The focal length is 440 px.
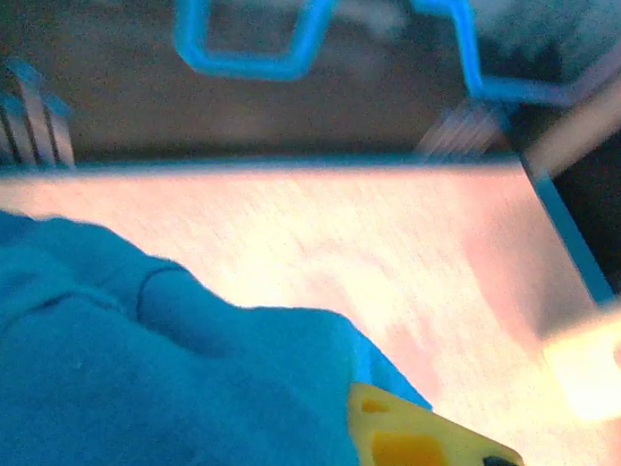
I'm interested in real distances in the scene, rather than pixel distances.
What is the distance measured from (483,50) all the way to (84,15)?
431 millimetres

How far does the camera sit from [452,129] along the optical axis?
0.67 meters

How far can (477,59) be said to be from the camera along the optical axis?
1.786ft

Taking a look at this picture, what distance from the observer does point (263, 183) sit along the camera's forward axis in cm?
58.4

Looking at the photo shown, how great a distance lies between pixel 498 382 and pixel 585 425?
0.474ft

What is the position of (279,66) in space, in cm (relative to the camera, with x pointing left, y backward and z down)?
(3.3, -47.3, -17.7)

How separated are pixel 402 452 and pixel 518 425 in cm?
56.9

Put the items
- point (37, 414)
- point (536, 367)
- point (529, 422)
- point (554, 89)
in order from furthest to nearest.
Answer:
point (554, 89) > point (536, 367) > point (529, 422) > point (37, 414)

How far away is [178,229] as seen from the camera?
512 mm

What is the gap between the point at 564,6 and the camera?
19.75 inches

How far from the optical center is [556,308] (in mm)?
657

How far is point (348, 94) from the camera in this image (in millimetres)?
542

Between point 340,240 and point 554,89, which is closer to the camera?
point 340,240

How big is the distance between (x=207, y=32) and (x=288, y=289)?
0.929ft

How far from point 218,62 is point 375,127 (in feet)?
0.82

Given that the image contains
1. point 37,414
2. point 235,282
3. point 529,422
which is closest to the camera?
point 37,414

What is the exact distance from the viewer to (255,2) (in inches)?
15.78

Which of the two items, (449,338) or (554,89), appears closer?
(449,338)

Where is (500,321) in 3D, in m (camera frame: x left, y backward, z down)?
(-0.268, -0.607, 0.125)

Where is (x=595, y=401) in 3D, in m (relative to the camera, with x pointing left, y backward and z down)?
(-0.367, -0.543, 0.217)

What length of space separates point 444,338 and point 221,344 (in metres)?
0.54

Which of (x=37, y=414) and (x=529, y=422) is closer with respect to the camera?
(x=37, y=414)

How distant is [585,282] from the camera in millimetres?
715
